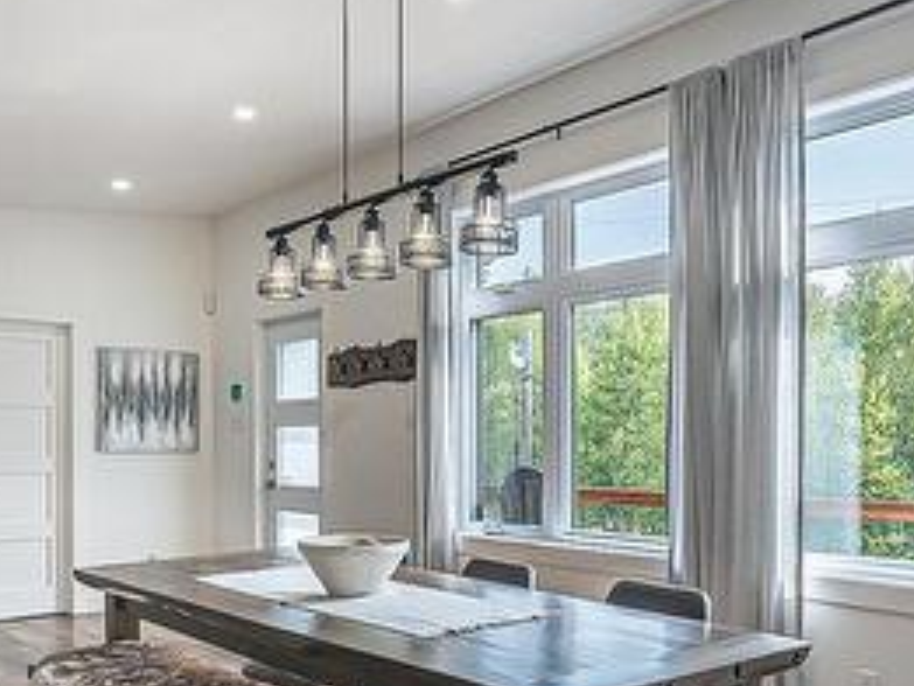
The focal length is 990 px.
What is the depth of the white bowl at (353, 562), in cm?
257.8
